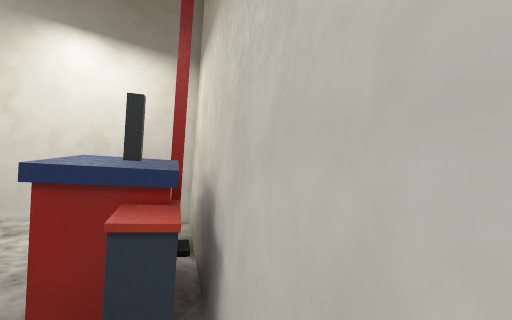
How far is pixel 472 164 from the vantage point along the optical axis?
250mm

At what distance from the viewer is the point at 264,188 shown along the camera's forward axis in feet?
2.69

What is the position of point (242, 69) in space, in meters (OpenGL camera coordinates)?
(-0.056, 0.375, -1.225)

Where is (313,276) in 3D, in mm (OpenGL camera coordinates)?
(100, -202, -511)

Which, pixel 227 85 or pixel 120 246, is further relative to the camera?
pixel 227 85

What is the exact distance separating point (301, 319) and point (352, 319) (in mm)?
175

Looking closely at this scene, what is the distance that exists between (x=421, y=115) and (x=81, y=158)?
7.283 ft

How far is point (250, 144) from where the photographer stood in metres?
1.01

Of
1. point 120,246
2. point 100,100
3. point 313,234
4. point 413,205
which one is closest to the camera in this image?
point 413,205

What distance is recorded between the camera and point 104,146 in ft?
12.73

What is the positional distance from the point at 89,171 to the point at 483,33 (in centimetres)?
170.4

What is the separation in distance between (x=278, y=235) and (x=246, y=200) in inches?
13.25

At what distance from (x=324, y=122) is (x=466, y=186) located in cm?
27.6

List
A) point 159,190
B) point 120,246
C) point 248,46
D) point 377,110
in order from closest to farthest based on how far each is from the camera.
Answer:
point 377,110 → point 248,46 → point 120,246 → point 159,190

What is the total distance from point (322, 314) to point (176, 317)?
1707 millimetres

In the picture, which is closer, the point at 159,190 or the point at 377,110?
the point at 377,110

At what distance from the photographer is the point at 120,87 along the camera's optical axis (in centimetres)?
389.1

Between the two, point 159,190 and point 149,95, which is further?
point 149,95

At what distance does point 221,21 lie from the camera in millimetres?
2037

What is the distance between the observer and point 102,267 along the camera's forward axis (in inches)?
64.93

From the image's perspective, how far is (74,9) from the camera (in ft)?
12.17

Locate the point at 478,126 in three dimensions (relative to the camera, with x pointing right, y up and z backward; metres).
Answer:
(0.186, 0.028, -0.247)

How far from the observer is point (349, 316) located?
40.4 cm
